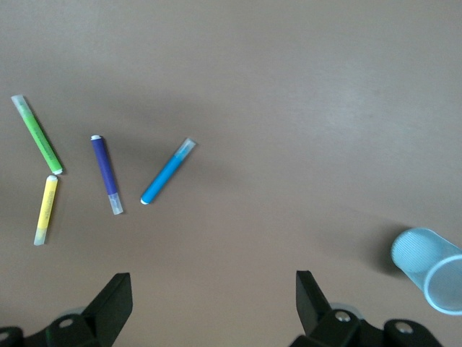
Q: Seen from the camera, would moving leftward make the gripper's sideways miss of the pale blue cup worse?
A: yes
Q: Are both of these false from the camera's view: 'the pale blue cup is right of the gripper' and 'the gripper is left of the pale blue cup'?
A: no
